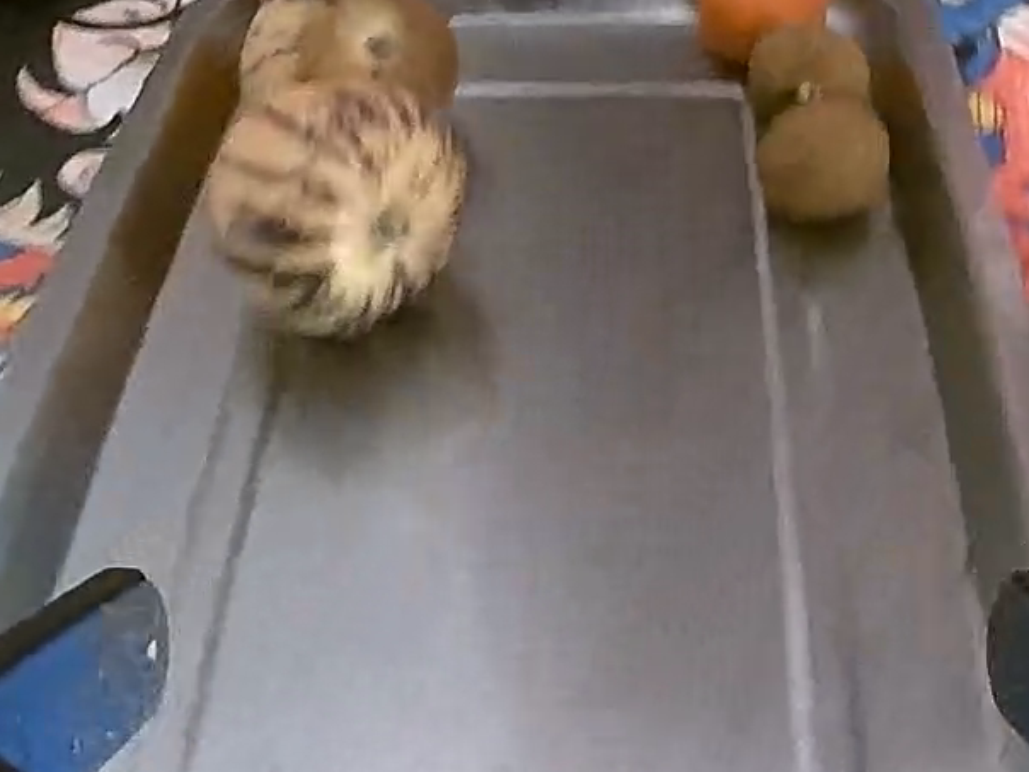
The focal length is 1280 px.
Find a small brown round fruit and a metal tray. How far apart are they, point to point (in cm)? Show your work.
Small brown round fruit: at (822, 157), depth ≈ 27.3 cm
Metal tray: at (576, 604), depth ≈ 21.3 cm
Offset across the image ≈ 9.8 cm
Depth offset = 27.3 − 21.3 = 6.0 cm
Distance = √(offset across the image² + depth offset²) = √(9.8² + 6.0²) = 11.5 cm
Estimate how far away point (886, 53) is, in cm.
31.5
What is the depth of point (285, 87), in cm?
25.2
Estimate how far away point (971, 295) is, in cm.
25.2
